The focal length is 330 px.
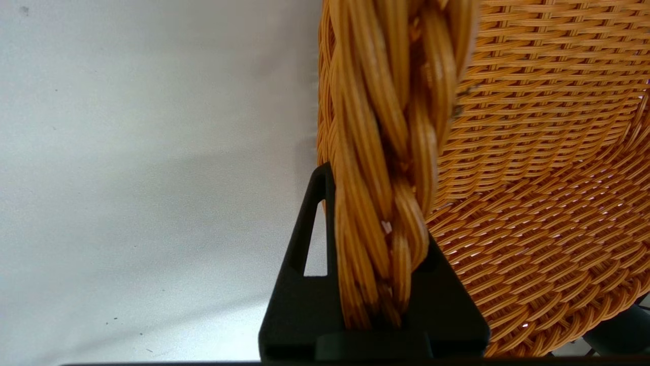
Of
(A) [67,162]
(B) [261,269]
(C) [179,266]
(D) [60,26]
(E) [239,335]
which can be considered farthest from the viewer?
(E) [239,335]

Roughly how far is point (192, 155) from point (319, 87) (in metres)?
0.062

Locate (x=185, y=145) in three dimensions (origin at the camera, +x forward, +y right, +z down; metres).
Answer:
(0.135, -0.060, -0.018)

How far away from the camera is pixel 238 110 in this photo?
13.6 cm

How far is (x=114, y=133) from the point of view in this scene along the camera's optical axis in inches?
4.84

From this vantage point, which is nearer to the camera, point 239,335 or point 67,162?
point 67,162

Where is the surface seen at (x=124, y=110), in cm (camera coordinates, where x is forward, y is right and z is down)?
(12.0, -7.6, -2.9)

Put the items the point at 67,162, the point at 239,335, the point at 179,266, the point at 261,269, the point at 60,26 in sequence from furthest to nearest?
1. the point at 239,335
2. the point at 261,269
3. the point at 179,266
4. the point at 67,162
5. the point at 60,26

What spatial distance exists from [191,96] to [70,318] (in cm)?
12.7

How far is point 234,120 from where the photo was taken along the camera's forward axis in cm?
13.8

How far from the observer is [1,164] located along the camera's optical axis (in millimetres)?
114

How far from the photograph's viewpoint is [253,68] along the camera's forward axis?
5.10 inches

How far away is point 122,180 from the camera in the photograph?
133mm

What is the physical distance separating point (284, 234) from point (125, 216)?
76 mm

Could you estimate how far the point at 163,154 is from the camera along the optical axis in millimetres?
134

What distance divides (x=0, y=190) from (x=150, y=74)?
0.227 feet

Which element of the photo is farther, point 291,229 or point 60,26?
point 291,229

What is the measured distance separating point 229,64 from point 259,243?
9.4cm

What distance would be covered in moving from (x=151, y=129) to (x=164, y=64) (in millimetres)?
26

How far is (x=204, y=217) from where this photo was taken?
15.7cm

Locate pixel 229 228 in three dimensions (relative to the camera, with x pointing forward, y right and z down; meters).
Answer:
(0.166, -0.051, 0.021)

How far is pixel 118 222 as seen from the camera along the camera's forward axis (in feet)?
0.464

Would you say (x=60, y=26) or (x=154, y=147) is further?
(x=154, y=147)
